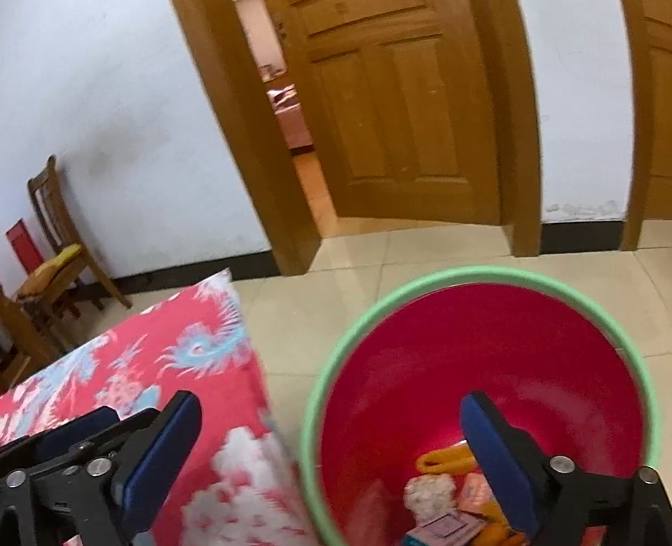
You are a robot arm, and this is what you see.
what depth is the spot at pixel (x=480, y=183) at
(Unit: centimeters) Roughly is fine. Roughly 119 centimeters.
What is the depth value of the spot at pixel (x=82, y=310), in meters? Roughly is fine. It's 1.79 meters away.
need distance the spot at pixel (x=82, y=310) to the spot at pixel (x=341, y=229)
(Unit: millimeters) 1753 millimeters or so.
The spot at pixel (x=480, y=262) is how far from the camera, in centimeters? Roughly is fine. 111 centimeters, roughly.
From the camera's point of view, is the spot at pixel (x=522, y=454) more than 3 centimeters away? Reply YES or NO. YES
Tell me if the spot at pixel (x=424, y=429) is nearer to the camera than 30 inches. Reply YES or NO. YES
